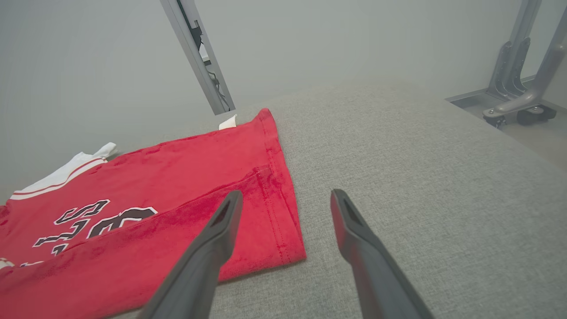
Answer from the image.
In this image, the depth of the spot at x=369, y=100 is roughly 31 centimeters.
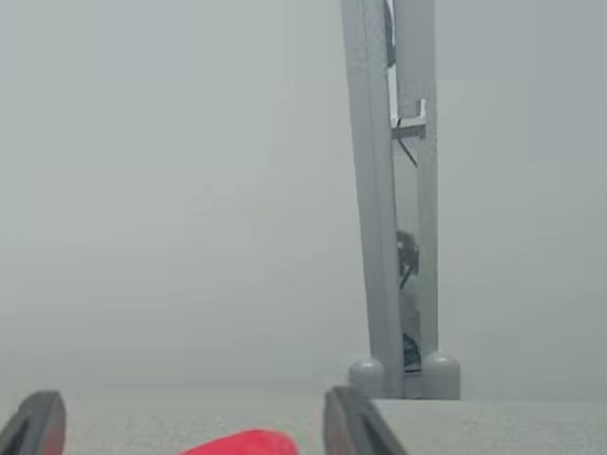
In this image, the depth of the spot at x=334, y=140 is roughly 64 centimeters.
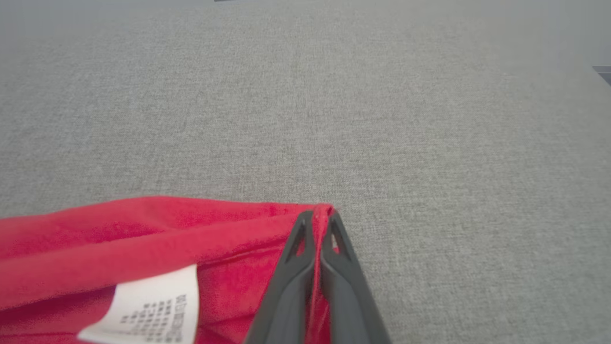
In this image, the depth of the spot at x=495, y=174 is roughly 14 centimeters.
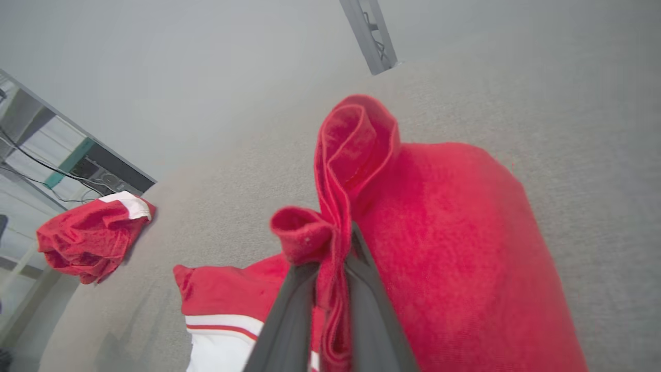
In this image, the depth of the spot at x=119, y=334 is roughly 30 centimeters.
